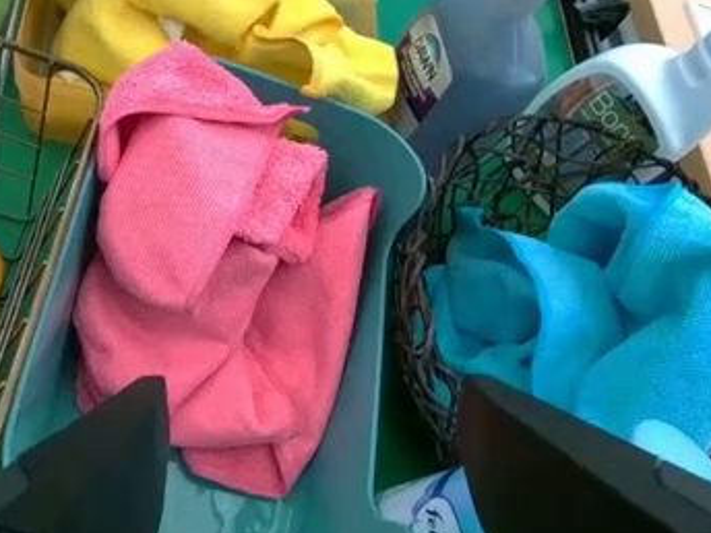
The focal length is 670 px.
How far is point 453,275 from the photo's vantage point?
0.478m

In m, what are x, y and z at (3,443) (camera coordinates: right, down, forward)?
(-0.136, 0.068, 0.239)

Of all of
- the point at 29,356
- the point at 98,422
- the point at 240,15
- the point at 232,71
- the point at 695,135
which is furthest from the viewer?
the point at 695,135

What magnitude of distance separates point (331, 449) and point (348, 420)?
0.021 metres

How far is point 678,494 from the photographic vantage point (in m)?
0.070

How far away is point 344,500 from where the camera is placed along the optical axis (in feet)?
1.215

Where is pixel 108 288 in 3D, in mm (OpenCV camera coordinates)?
(-130, 11, 339)

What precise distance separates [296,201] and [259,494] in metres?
0.174

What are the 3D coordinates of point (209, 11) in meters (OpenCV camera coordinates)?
(-0.096, -0.166, 0.439)

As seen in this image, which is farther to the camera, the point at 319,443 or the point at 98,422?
the point at 319,443

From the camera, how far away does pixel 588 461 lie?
7.8cm

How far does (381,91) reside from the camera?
452 mm

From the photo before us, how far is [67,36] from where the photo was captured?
41.6 cm

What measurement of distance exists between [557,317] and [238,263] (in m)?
0.176

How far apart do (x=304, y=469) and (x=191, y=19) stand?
297 millimetres

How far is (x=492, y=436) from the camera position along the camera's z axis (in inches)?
3.84

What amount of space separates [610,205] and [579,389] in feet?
0.349

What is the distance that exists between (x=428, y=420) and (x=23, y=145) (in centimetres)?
31.5

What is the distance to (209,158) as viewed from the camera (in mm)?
327

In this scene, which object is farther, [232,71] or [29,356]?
[232,71]

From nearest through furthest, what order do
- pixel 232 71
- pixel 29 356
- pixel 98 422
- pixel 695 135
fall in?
1. pixel 98 422
2. pixel 29 356
3. pixel 232 71
4. pixel 695 135

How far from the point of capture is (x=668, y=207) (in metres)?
0.379
